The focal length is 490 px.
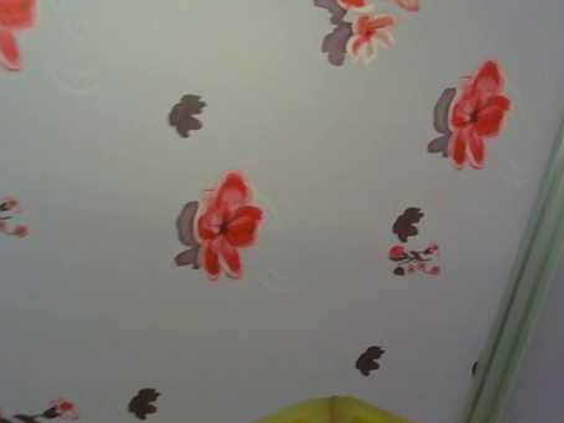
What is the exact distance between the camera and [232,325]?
551mm

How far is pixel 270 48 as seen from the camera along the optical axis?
0.482 metres

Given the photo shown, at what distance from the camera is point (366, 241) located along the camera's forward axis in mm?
546

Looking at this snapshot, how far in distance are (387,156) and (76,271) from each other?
0.347 metres

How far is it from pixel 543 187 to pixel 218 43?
0.396 meters

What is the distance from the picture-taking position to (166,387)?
1.836 feet

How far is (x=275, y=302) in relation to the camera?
1.808 feet

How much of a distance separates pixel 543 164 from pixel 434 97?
0.161 meters

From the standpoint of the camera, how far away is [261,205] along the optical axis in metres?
0.521

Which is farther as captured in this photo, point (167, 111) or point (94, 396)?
point (94, 396)

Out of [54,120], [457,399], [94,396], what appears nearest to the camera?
[54,120]

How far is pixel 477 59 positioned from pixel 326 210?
228 mm

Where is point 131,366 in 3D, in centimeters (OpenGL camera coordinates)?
(-16.7, -17.2, -54.7)

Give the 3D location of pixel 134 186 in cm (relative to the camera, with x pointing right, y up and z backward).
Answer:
(-14.7, 2.5, -49.9)

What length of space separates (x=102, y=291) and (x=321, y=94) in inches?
12.06

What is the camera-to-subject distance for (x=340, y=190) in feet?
1.729

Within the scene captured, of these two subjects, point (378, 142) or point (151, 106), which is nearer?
point (151, 106)

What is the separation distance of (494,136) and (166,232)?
0.375 meters

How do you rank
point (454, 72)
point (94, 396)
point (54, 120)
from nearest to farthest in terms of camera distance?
1. point (54, 120)
2. point (454, 72)
3. point (94, 396)

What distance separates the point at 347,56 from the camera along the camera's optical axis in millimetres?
493

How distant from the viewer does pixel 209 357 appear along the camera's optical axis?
55.7 cm

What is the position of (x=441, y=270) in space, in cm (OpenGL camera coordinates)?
(19.0, -7.0, -56.7)

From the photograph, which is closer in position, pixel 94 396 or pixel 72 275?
pixel 72 275
